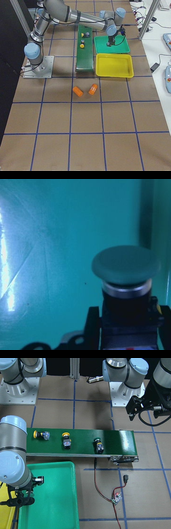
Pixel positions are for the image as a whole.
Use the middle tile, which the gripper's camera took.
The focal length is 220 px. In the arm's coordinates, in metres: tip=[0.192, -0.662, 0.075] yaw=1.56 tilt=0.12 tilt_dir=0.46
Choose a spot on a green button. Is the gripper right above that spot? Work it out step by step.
Green button: at (125, 265)
Where the gripper would land: (128, 318)
Offset right in the image ≈ -0.004 m
Offset up in the image ≈ 0.047 m
Image right, in the arm's axes = (cos(yaw), sin(yaw)) = (cos(1.56), sin(1.56)) = (0.011, 1.000)
Image up, in the arm's axes = (-sin(yaw), cos(yaw)) = (-1.000, 0.011)
Move = offset right * image right + offset up * image up = -0.004 * (0.011, 1.000) + 0.047 * (-1.000, 0.011) = (-0.047, -0.003) m
New position = tip + move = (0.192, -0.662) + (-0.047, -0.003) = (0.145, -0.665) m
Length of the move = sqrt((-0.047)^2 + (-0.003)^2) = 0.047 m
Lined up (within 0.02 m)? 0.047 >= 0.02, so no
